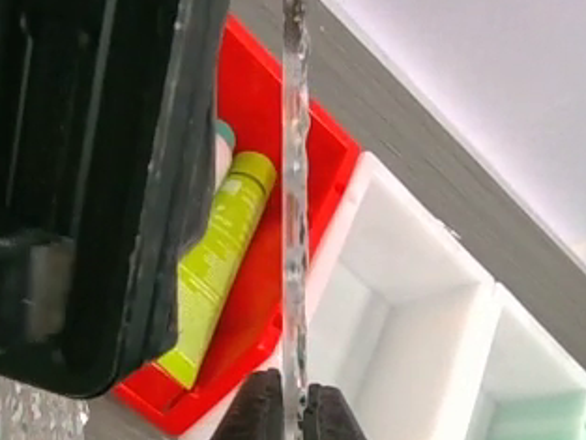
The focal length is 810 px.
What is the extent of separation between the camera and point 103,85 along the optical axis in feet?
0.241

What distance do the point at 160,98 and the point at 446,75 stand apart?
584mm

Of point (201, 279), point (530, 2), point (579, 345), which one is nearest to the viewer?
point (201, 279)

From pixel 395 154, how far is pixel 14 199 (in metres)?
0.531

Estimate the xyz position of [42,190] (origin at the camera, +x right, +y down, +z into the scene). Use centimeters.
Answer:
(-2.3, -0.3, 7.6)

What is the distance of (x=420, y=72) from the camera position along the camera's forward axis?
635 millimetres

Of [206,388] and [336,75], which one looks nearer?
[206,388]

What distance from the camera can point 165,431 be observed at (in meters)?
0.382

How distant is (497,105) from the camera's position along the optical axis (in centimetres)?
64.1

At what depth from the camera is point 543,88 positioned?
0.616 meters

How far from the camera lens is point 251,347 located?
0.370 m

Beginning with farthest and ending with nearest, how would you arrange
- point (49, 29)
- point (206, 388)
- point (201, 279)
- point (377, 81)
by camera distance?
point (377, 81)
point (201, 279)
point (206, 388)
point (49, 29)

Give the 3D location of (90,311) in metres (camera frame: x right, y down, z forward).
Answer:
(-0.019, 0.009, 0.076)

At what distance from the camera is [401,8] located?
1.979 ft

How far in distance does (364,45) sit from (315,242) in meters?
0.244

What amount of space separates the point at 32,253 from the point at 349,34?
21.82 inches

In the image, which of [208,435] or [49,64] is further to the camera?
[208,435]

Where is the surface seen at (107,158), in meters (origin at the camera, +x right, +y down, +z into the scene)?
(-0.017, -0.005, 0.074)

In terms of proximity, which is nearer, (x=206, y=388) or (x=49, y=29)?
(x=49, y=29)

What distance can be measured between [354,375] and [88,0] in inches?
17.74

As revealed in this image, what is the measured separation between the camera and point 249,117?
45.7 centimetres

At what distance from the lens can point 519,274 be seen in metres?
0.656

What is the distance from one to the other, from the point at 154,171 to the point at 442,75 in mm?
584
